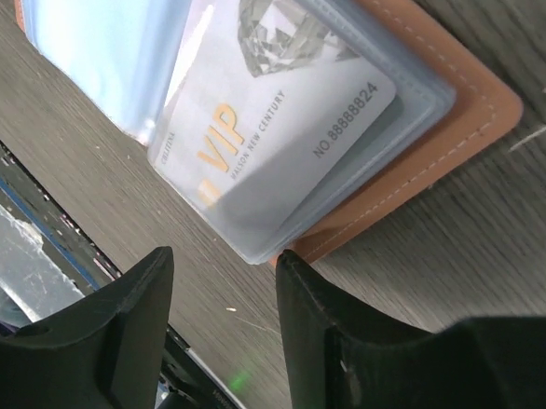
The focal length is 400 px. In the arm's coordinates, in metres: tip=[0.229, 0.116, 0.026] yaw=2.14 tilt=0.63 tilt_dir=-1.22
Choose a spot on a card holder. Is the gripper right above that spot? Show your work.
Card holder: pixel (483, 116)
Going straight down, the gripper lands at: (230, 247)
Error right in the picture ≈ 0.059 m
Error up in the picture ≈ 0.074 m
Picture right, in the arm's axes = (cos(yaw), sin(yaw)) = (cos(2.14), sin(2.14)) = (-0.539, 0.842)
Picture up, in the arm's axes = (-sin(yaw), cos(yaw)) = (-0.842, -0.539)
Move = error right × picture right + error up × picture up = 0.059 × (-0.539, 0.842) + 0.074 × (-0.842, -0.539) = (-0.094, 0.010) m
Goal = tip + move = (0.229, 0.116) + (-0.094, 0.010) = (0.135, 0.126) m
Distance to move = √((-0.094)² + 0.010²) = 0.095 m
Lined up (within 0.02 m)? 0.095 ≥ 0.02, so no
